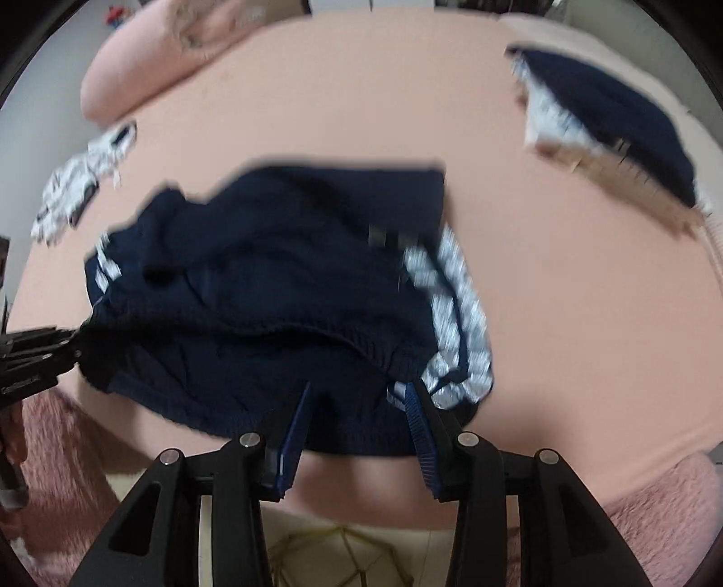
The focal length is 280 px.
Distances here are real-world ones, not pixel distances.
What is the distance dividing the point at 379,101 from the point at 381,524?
1.272 feet

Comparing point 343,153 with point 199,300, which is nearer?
point 199,300

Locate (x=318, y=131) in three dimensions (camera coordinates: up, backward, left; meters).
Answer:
(0.190, -0.247, 0.041)

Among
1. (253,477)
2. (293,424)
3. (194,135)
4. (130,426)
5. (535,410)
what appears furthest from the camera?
(194,135)

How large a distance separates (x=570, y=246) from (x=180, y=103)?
0.766 m

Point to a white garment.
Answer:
(82,176)

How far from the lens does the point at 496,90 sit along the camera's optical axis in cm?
25.1

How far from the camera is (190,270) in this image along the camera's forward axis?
16.0 cm

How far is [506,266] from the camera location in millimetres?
166

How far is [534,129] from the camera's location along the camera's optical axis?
0.175 metres

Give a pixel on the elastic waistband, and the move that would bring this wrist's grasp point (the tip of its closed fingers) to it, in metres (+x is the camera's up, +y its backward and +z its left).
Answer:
(316, 334), offset (0.024, -0.020, 0.023)

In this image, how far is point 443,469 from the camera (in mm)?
65

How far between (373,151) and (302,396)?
0.710ft

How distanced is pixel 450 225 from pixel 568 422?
0.510ft

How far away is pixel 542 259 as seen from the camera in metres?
0.164

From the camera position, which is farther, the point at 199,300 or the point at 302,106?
the point at 302,106

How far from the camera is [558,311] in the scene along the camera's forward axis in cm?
15.0

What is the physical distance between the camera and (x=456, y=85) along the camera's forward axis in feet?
0.856

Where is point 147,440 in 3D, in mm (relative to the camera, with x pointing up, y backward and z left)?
(-103, -160, 169)
